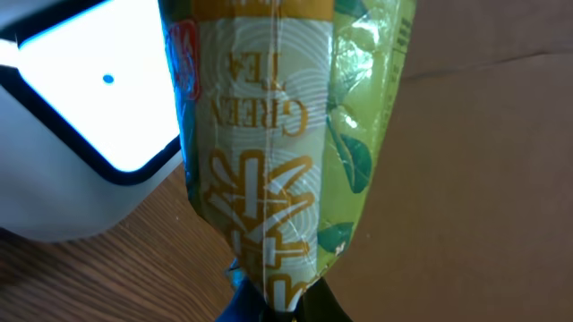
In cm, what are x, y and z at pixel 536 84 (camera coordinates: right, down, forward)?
(15.9, -4.7, 18.1)

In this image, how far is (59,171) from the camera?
0.110 metres

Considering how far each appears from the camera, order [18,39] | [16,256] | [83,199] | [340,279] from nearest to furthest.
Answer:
1. [18,39]
2. [83,199]
3. [16,256]
4. [340,279]

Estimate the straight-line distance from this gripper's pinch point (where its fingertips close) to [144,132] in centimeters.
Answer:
8.6

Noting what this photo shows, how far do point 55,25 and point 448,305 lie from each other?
1.676 ft

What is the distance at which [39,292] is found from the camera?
149 mm

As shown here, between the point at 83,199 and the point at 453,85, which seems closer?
the point at 83,199

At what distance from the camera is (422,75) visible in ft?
0.647

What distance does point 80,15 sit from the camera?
10.7cm

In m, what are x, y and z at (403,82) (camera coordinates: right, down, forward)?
(0.084, -0.054, 0.204)

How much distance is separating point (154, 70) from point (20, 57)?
45 mm

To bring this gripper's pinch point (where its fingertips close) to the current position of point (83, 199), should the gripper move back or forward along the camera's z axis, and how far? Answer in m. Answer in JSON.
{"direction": "forward", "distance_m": 0.024}

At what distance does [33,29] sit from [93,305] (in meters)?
0.152

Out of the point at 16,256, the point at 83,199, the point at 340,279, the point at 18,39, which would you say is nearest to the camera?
the point at 18,39

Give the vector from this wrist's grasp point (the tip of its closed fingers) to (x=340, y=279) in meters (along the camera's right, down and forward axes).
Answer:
(0.087, 0.149, 0.349)

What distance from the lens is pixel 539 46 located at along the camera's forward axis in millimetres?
167

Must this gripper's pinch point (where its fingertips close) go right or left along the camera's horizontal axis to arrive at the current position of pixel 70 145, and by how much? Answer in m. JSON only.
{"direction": "left", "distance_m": 0.082}

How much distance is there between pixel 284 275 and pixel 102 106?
10.3cm

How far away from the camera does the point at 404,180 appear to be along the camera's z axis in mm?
267

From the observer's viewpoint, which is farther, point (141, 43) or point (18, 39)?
point (141, 43)

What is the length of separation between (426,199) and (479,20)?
6.47 inches

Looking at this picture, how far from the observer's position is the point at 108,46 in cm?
11.5

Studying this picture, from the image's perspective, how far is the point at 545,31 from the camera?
16.1cm

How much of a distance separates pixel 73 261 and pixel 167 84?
11.7 cm

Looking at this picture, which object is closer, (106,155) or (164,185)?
(106,155)

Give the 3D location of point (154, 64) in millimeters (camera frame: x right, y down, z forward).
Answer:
(-58, -42, 129)

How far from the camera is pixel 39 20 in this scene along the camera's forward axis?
9.9 centimetres
